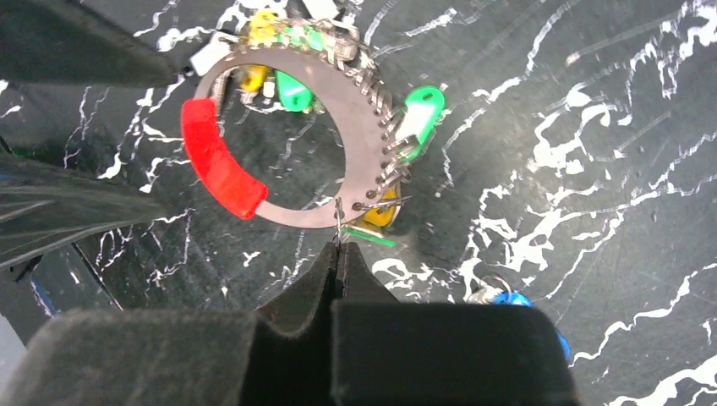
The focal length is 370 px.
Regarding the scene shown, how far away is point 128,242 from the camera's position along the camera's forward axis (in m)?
0.28

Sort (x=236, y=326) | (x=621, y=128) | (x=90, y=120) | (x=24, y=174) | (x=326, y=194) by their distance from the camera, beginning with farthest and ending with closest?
(x=90, y=120) > (x=326, y=194) > (x=621, y=128) > (x=24, y=174) > (x=236, y=326)

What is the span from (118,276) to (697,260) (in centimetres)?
37.7

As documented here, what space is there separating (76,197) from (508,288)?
7.84 inches

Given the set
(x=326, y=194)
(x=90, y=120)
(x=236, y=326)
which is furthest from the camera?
(x=90, y=120)

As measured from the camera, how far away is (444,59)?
19.7 cm

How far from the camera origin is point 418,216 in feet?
0.70

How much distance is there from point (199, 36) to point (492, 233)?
0.22m

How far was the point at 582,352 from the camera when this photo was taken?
0.636 ft

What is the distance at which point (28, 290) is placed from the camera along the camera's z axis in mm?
331

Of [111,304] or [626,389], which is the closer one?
[626,389]

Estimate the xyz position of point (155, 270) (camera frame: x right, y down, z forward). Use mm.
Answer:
(-157, 49, 281)

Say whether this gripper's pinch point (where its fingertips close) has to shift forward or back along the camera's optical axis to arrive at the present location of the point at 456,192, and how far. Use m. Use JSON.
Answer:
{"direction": "forward", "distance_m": 0.055}

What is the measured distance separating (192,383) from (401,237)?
0.19 metres

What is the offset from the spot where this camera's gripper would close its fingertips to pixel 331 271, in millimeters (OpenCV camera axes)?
(0, 1, -42)

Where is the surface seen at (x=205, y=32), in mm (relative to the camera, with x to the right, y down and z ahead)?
(-102, -116, 241)

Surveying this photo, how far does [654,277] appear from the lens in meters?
0.18

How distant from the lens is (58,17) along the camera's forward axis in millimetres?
136

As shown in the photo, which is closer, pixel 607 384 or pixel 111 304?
pixel 607 384

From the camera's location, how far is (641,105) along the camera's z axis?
173 mm

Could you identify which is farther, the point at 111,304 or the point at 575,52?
the point at 111,304

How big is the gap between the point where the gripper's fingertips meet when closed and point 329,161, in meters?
0.09

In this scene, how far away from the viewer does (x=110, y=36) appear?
0.482 ft

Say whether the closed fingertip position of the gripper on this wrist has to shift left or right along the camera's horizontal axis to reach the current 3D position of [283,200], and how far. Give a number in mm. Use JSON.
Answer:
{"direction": "left", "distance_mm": 41}

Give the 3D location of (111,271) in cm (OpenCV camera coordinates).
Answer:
(-20.2, 5.3, 29.6)

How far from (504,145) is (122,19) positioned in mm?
277
